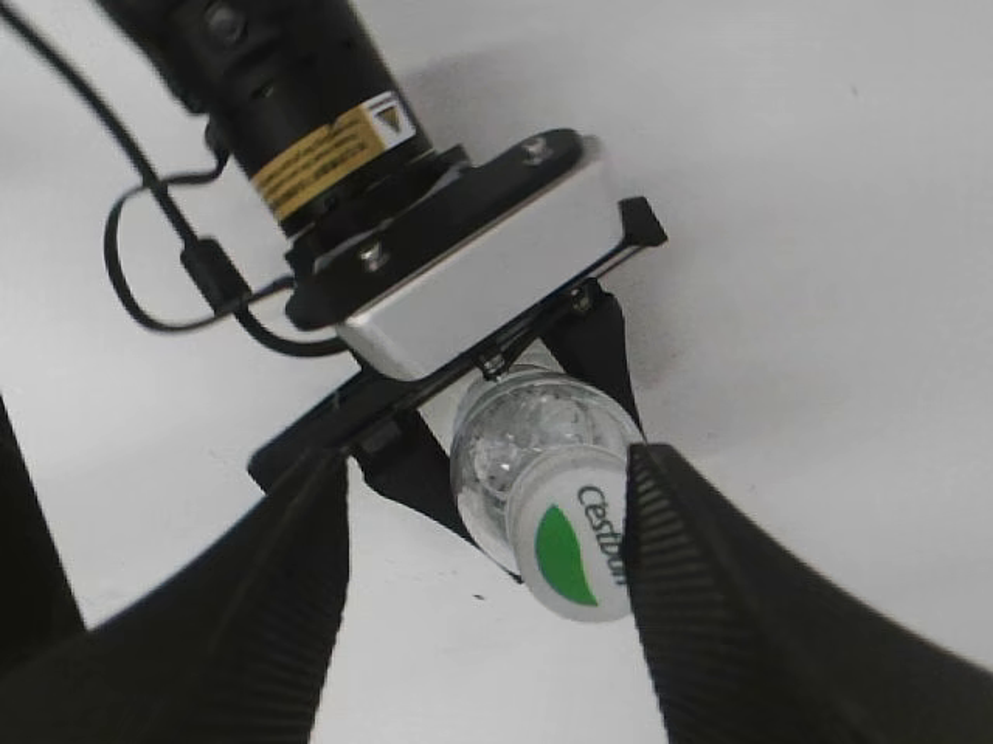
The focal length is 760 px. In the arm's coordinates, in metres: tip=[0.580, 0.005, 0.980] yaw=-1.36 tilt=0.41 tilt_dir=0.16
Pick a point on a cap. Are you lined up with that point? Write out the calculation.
Cap: pixel (577, 546)
Going straight down, the gripper lands at: (479, 427)
Offset right in the picture: about 0.017 m
Offset up in the picture: about -0.014 m
Picture right, in the arm's axes = (cos(yaw), sin(yaw)) = (cos(-1.36), sin(-1.36)) = (0.209, -0.978)
Picture up, in the arm's axes = (-sin(yaw), cos(yaw)) = (0.978, 0.209)
Move = offset right * picture right + offset up * picture up = 0.017 * (0.209, -0.978) + (-0.014) * (0.978, 0.209) = (-0.010, -0.020) m
Goal = tip + move = (0.580, 0.005) + (-0.010, -0.020) = (0.570, -0.015) m
Distance to move = sqrt((-0.010)^2 + (-0.020)^2) = 0.022 m
Lined up (within 0.02 m)? 0.022 >= 0.02, so no
